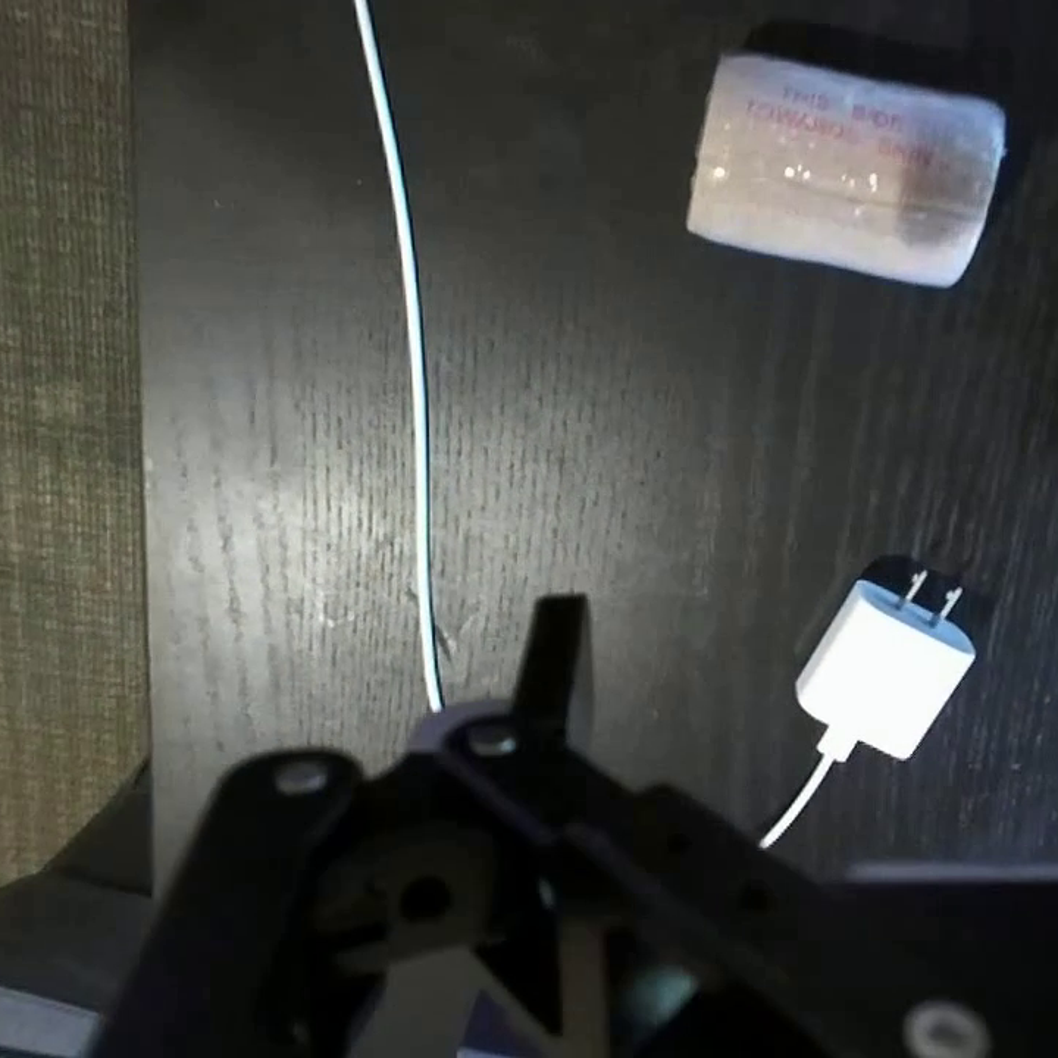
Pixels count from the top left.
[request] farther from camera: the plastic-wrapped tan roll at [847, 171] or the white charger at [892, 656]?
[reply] The white charger.
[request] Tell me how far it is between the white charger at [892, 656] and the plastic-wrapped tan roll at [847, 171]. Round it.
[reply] Around 15 cm.
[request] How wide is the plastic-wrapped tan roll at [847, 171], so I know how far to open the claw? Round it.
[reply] Around 5 cm.
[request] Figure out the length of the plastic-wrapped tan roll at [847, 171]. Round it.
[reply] Around 8 cm.
